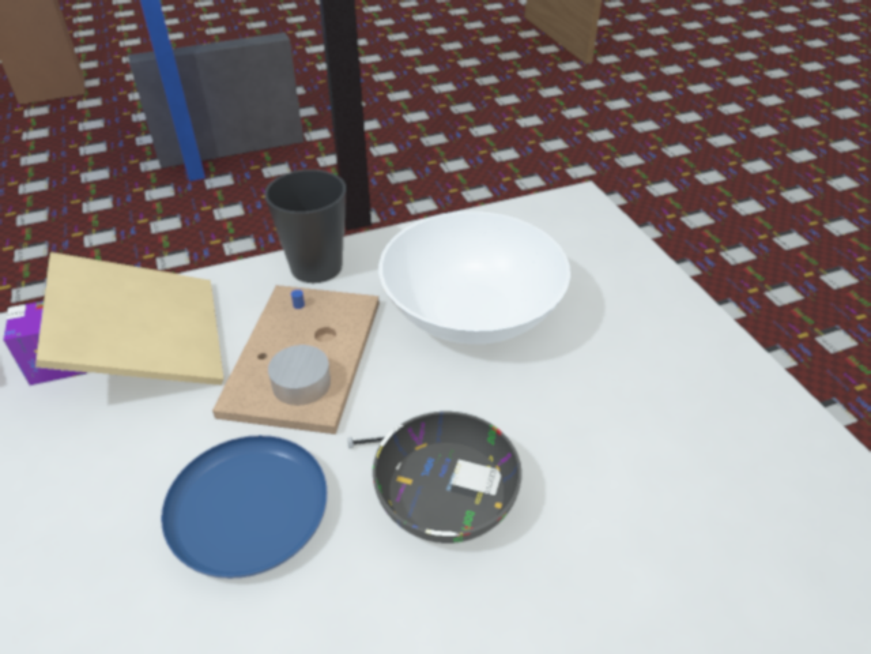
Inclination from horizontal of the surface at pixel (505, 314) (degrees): 4°
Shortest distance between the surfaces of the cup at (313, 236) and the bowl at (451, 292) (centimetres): 5.6 cm
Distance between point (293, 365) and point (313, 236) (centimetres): 15.7 cm
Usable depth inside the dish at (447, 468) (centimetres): 2.8 cm
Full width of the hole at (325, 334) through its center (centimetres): 2.2 cm
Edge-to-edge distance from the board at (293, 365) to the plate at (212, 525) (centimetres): 2.2 cm
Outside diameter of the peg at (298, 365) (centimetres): 5.5 cm
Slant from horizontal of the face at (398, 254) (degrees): 66°
